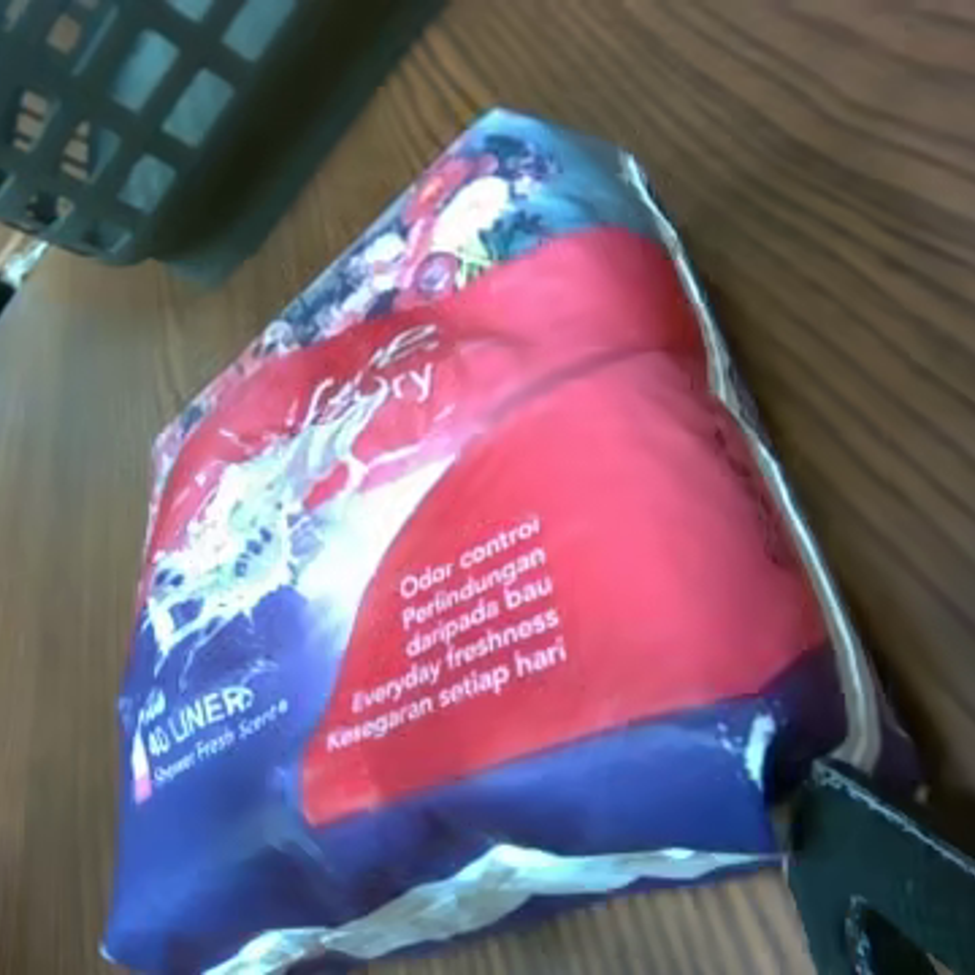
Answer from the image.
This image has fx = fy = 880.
**how far in front of the tool tip is the bag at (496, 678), along the approach
Roughly is fine.**
About 1 cm.

**Left or right of the gripper: the bag?**
The answer is right.

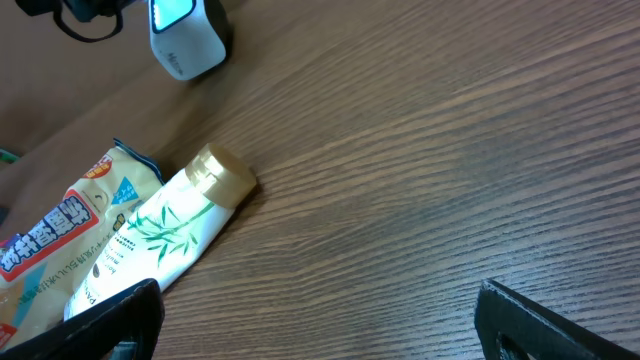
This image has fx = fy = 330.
**how far in front of the tool tip is the packet at (47, 256), along the approach
Roughly is fine.**
About 16 cm.

**Left or right of the gripper: the packet at (47, 256)?**
The answer is left.

